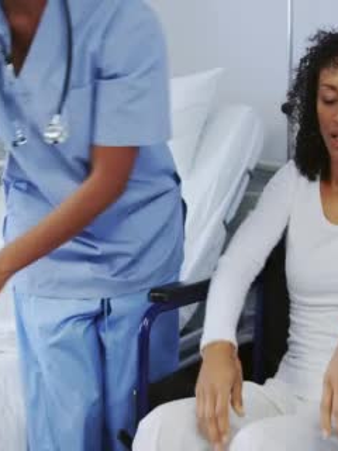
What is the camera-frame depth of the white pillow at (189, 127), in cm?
229.5
